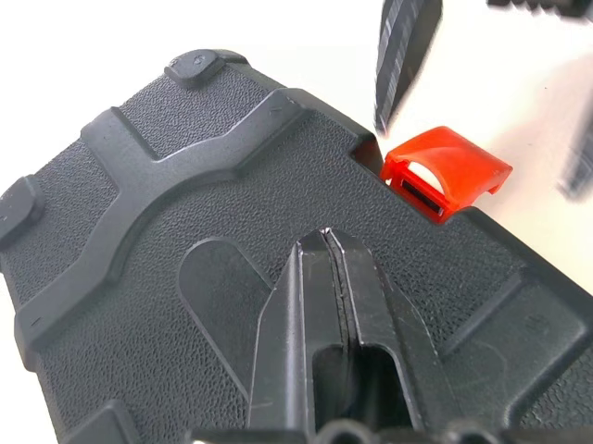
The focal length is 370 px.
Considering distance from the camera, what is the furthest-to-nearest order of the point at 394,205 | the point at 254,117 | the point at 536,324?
the point at 254,117, the point at 394,205, the point at 536,324

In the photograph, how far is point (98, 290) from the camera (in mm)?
125

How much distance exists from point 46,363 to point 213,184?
0.082 metres

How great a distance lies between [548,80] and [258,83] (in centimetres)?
13.6

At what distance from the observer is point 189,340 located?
11.2 centimetres

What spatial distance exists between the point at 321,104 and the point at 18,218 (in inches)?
5.16

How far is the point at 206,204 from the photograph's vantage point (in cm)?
12.9

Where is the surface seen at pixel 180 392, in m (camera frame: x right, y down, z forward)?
(-0.034, 0.049, 0.106)

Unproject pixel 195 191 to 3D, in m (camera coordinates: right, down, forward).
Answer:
(-0.036, -0.012, 0.133)

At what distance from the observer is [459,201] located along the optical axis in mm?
109

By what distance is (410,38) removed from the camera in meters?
0.113

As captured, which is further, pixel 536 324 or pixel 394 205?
pixel 394 205

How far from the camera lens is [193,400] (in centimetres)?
10.4

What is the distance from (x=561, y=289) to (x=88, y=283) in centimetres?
14.4

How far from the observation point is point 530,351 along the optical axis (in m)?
0.089

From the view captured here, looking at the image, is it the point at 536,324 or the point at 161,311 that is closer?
the point at 536,324

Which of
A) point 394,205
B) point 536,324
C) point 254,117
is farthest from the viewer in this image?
point 254,117

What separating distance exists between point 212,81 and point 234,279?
0.292 ft

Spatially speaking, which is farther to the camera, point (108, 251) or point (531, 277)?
point (108, 251)

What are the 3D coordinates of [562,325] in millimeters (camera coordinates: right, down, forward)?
(66, 25, 89)

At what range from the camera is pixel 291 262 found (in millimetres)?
81

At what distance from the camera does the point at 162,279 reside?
12.2cm

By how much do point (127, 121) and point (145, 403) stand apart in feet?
0.374
